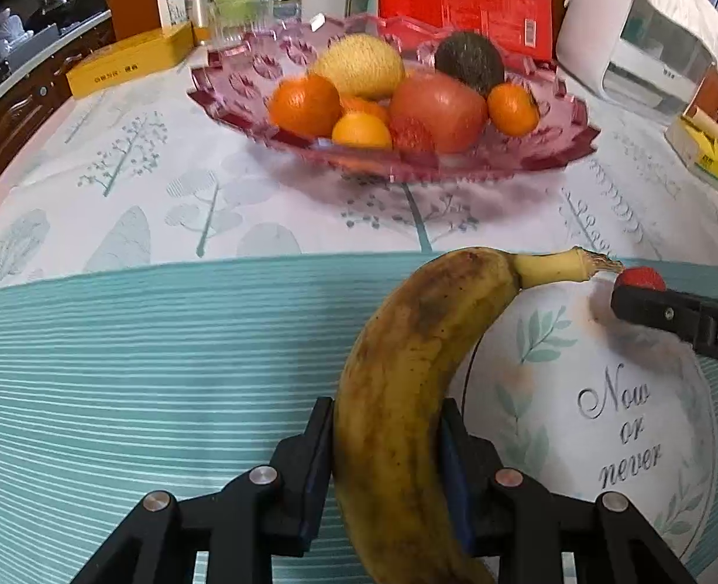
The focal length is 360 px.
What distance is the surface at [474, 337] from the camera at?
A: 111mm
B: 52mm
A
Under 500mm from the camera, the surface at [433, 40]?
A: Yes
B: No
A
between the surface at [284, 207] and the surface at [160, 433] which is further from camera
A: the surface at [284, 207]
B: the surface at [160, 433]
A
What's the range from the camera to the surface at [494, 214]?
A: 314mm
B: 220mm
B
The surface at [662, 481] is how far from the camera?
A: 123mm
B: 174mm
A
